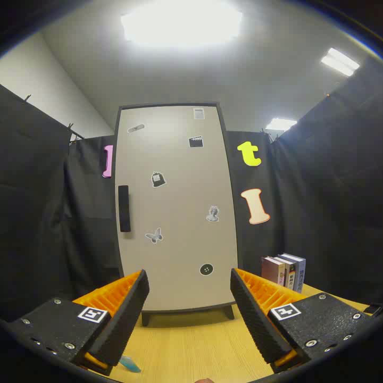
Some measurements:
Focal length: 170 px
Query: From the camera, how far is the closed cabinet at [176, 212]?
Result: That's 19.4in.
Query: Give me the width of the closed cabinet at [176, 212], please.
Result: Roughly 13.2in.
